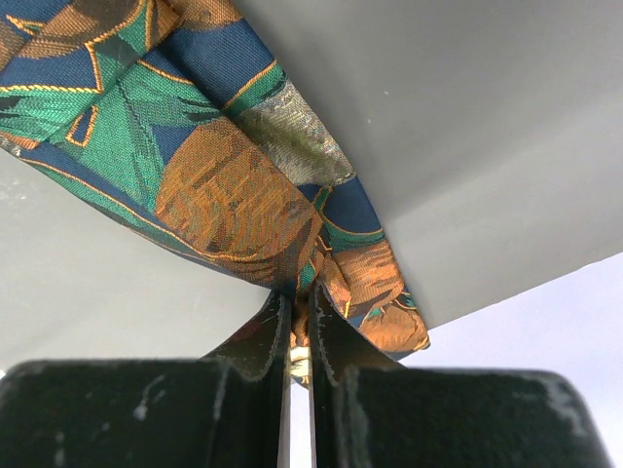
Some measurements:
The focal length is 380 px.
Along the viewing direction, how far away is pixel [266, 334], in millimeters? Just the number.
92
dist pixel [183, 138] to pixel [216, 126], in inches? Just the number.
0.4
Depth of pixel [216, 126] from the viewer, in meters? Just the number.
0.101
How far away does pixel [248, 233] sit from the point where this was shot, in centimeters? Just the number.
11.6
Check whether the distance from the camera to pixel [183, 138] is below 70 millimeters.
No
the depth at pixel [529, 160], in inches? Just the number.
5.2
